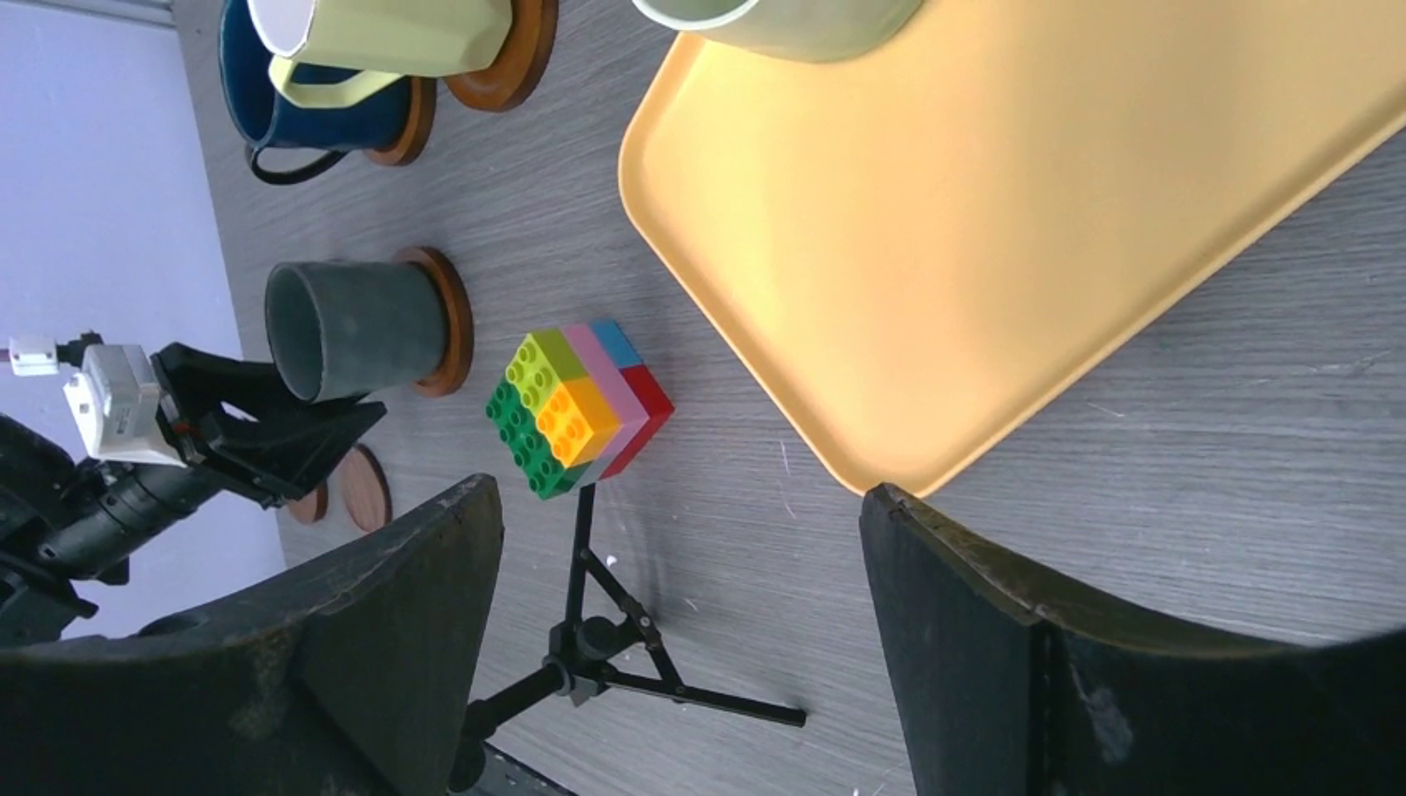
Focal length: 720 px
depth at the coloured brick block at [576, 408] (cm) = 34.6
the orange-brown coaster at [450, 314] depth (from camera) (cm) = 48.6
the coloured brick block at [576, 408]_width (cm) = 8.5
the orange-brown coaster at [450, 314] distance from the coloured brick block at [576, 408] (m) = 0.189
